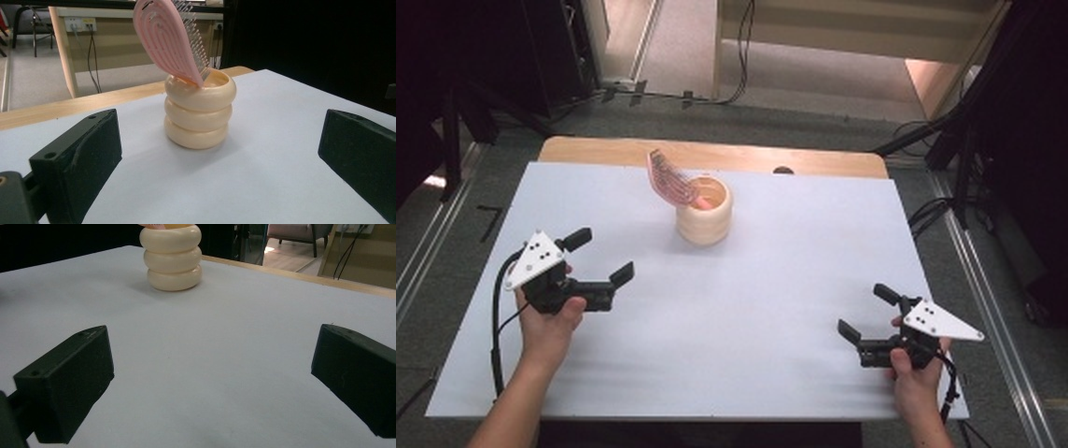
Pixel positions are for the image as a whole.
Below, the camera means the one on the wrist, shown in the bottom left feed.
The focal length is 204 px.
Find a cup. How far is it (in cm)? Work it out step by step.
Pixel: (172, 256)
Endpoints: (144, 257), (201, 257)
Size in the image = 201 - 144 = 57 px
Physical size ≈ 9.6 cm
Depth = focal length * physical size / size in the image = 204 * 9.6 / 57 = 34.4 cm
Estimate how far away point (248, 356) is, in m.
0.216
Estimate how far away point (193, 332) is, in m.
0.255
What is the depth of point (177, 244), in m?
0.311
